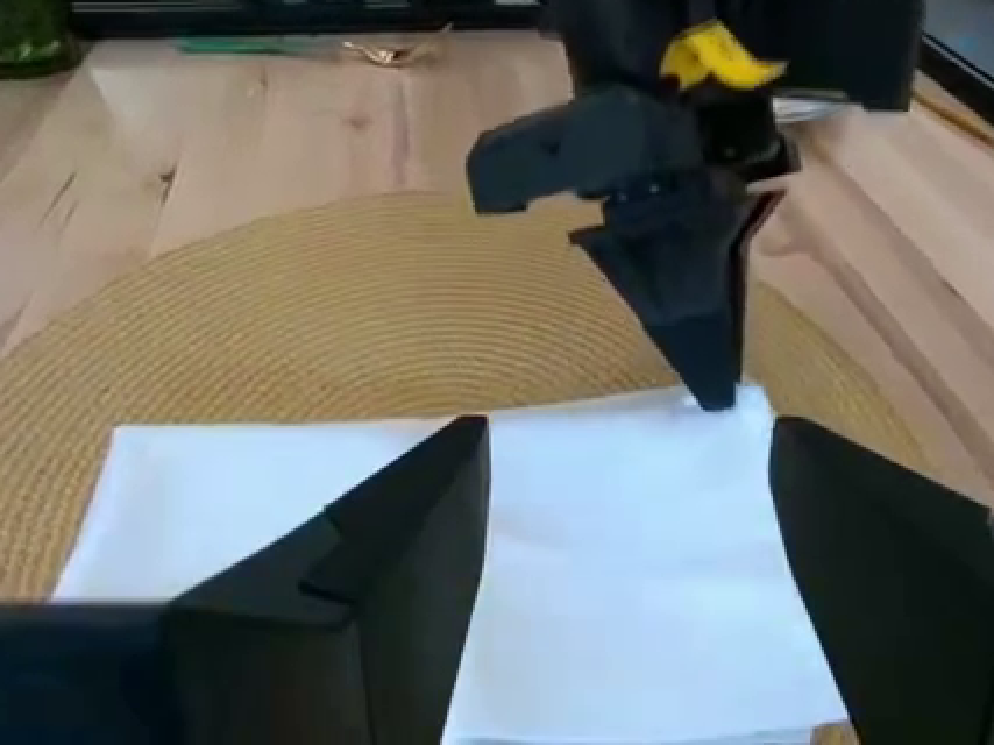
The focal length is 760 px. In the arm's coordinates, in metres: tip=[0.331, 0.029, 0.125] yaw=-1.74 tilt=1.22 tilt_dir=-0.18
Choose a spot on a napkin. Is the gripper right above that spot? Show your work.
Napkin: pixel (580, 548)
Going straight down, the gripper lands: below the image
Error right in the image ~ -0.003 m
Error up in the image ~ 0.073 m
Image right, in the arm's axes = (cos(yaw), sin(yaw)) = (cos(-1.74), sin(-1.74)) = (-0.168, -0.986)
Image up, in the arm's axes = (-sin(yaw), cos(yaw)) = (0.986, -0.168)
Move = error right * image right + error up * image up = -0.003 * (-0.168, -0.986) + 0.073 * (0.986, -0.168) = (0.072, -0.009) m
Target = tip + move = (0.331, 0.029) + (0.072, -0.009) = (0.403, 0.020) m
Length of the move = sqrt(0.072**2 + (-0.009)**2) = 0.073 m
Lined up (within 0.02 m)? 0.073 >= 0.02, so no
